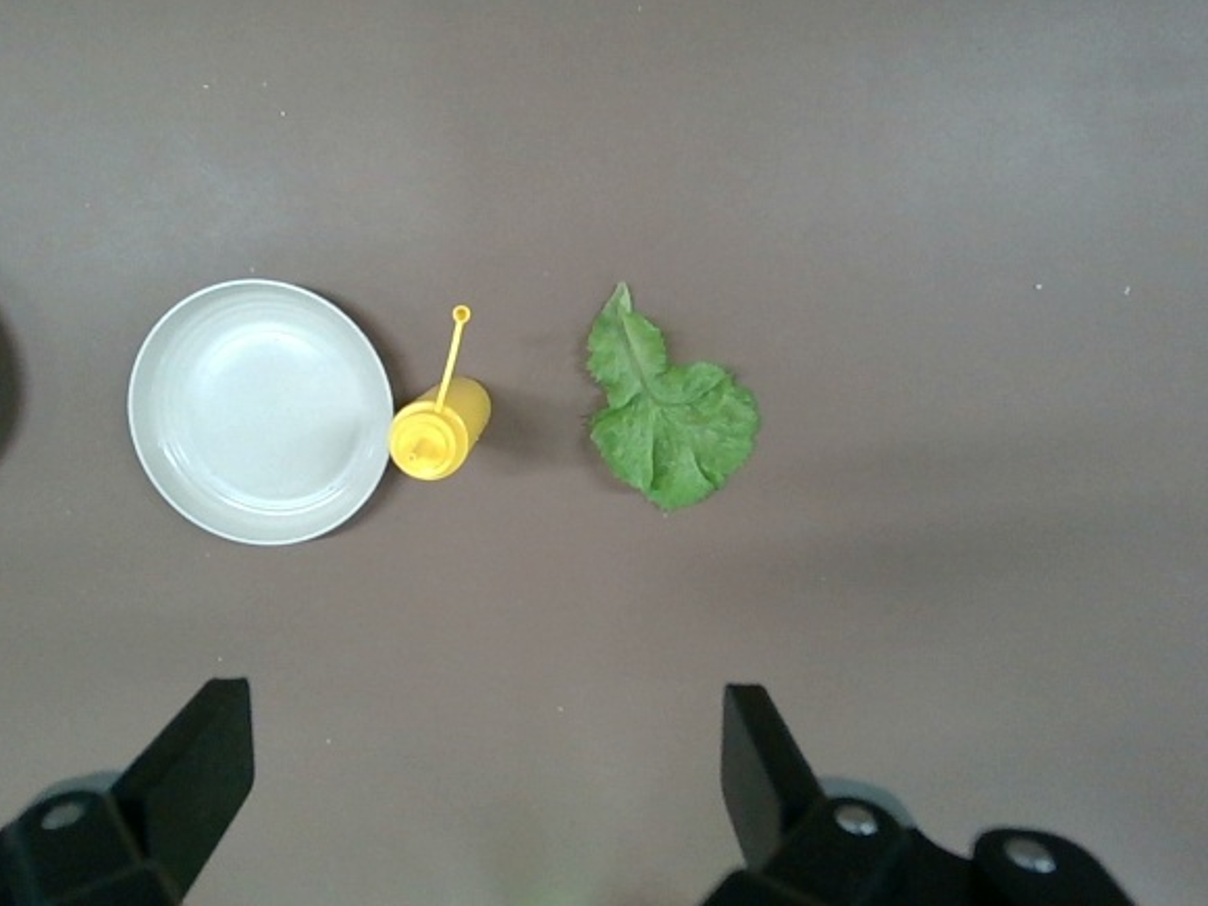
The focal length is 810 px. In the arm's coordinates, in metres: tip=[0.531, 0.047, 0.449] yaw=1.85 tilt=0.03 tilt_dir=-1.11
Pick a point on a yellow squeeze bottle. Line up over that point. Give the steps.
Yellow squeeze bottle: pixel (433, 433)
Going straight down, the gripper lands at: (547, 416)
Gap right in the picture ~ -0.061 m
Gap up in the picture ~ 0.011 m (measured parallel to the ground, though from here the point appears below the landing spot)
Picture right, in the arm's axes = (cos(yaw), sin(yaw)) = (cos(1.85), sin(1.85)) = (-0.276, 0.961)
Picture up, in the arm's axes = (-sin(yaw), cos(yaw)) = (-0.961, -0.276)
Move = gap right * picture right + gap up * picture up = -0.061 * (-0.276, 0.961) + 0.011 * (-0.961, -0.276) = (0.006, -0.062) m
Goal = tip + move = (0.531, 0.047) + (0.006, -0.062) = (0.537, -0.015) m
Distance to move = sqrt(0.006**2 + (-0.062)**2) = 0.062 m
Lined up to begin with (within 0.02 m)? 0.062 >= 0.02, so no
